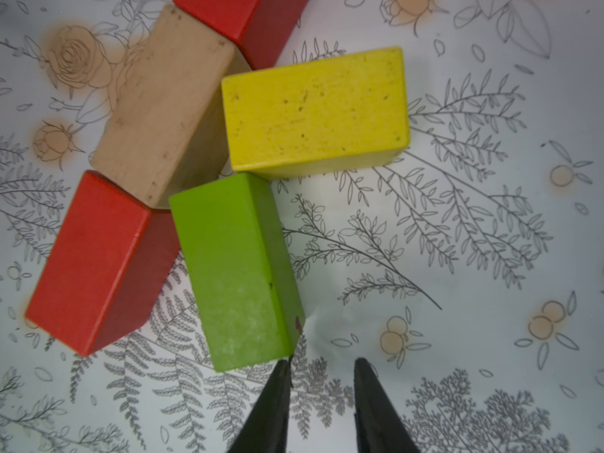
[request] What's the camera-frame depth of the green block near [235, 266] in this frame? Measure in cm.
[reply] Approximately 9.0 centimeters.
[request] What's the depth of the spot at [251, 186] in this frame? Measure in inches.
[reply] Approximately 3.6 inches.
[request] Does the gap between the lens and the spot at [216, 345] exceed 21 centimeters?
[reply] No.
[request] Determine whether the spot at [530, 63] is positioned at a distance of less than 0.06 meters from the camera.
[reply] No.
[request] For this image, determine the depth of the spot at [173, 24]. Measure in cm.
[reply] Approximately 9.0 centimeters.
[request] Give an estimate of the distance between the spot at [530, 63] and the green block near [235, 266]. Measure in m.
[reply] Approximately 0.139 meters.
